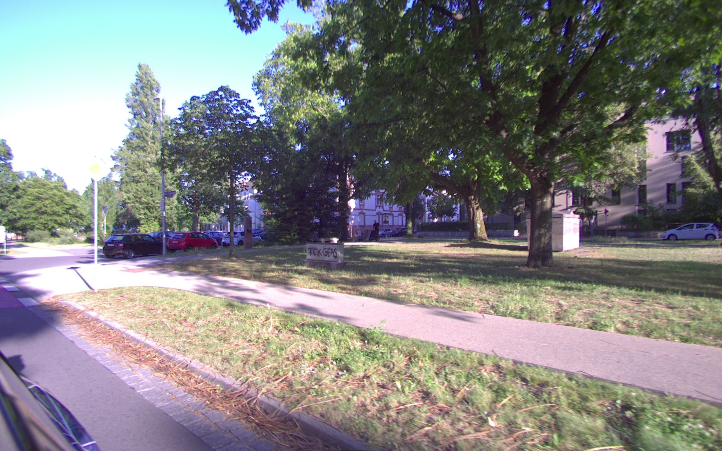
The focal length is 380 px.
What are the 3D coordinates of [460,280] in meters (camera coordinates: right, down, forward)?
(2.31, 1.21, 8.21)

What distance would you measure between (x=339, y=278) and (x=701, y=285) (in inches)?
282

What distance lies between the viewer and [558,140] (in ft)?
30.6

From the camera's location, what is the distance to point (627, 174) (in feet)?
122

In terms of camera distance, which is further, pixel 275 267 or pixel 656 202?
pixel 656 202

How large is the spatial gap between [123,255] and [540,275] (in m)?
22.1

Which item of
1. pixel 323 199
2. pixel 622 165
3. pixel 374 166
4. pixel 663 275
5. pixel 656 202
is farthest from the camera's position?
pixel 656 202

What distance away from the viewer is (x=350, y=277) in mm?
9055

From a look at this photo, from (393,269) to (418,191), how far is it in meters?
14.4

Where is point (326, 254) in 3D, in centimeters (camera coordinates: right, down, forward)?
(-83, 85, 1099)

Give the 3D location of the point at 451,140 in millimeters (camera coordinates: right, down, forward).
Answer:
(2436, -2065, 9490)

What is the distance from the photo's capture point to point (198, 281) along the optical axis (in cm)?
952

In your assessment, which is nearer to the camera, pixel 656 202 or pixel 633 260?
pixel 633 260

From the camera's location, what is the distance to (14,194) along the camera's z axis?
1346 inches

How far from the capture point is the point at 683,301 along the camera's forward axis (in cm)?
554

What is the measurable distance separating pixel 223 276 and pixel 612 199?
155 feet

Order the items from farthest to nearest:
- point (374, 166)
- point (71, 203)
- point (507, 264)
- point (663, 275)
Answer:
point (71, 203)
point (374, 166)
point (507, 264)
point (663, 275)

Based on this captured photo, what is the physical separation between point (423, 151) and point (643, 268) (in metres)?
6.16

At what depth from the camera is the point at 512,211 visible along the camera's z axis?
46338 mm

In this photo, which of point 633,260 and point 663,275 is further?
point 633,260

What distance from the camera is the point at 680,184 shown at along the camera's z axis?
42.2 meters

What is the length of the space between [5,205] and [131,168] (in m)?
11.5

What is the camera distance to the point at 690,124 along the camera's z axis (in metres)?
18.0
